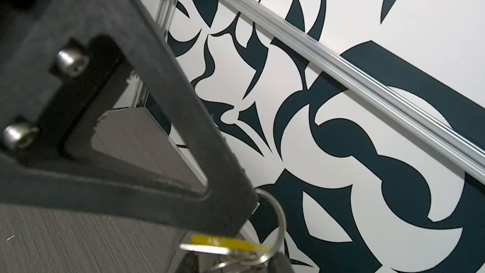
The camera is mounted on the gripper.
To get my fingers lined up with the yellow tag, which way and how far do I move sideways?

0.1 cm right.

